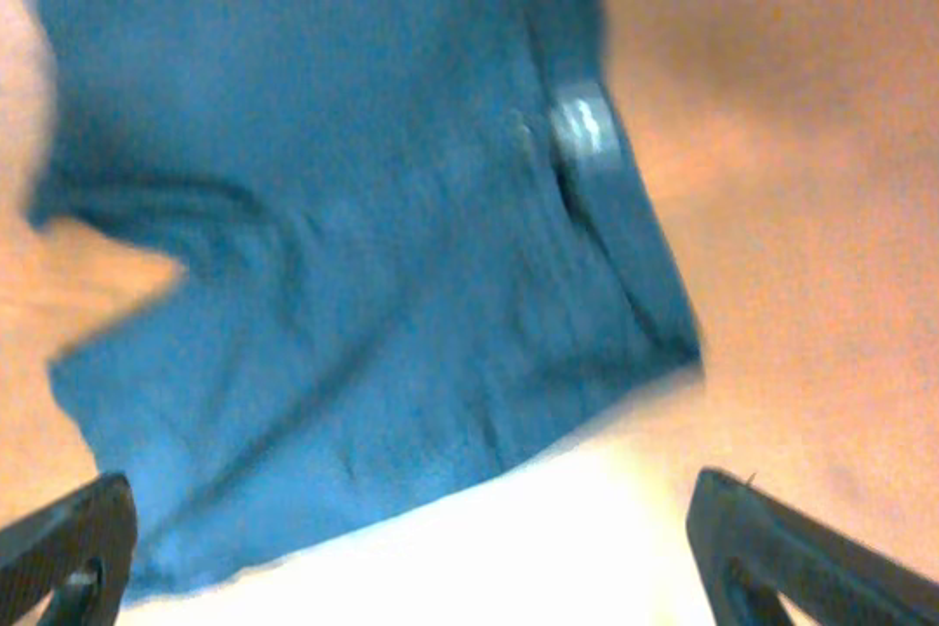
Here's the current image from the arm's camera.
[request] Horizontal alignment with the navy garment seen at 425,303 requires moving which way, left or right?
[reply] Right.
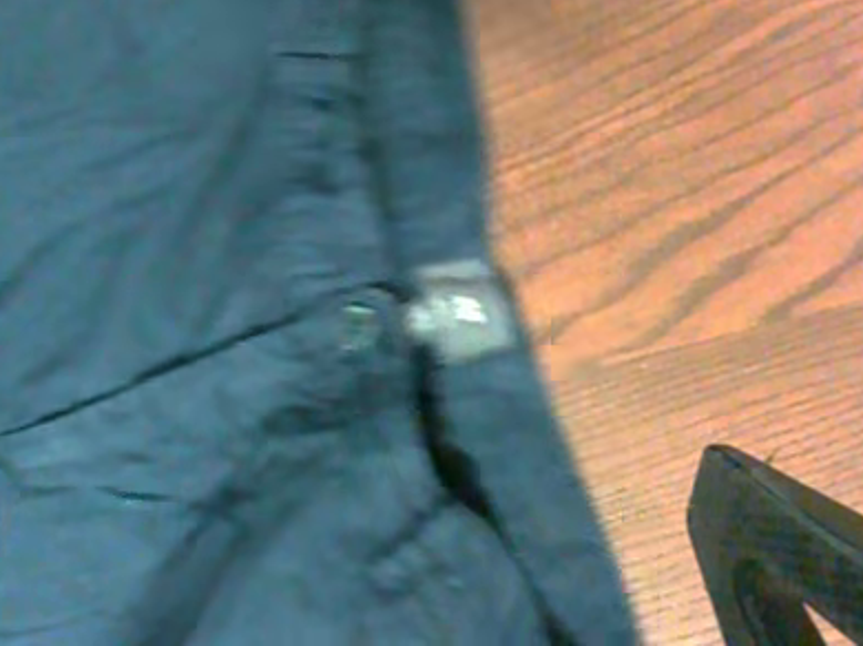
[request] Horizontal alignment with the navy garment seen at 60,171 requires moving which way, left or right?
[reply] Left.
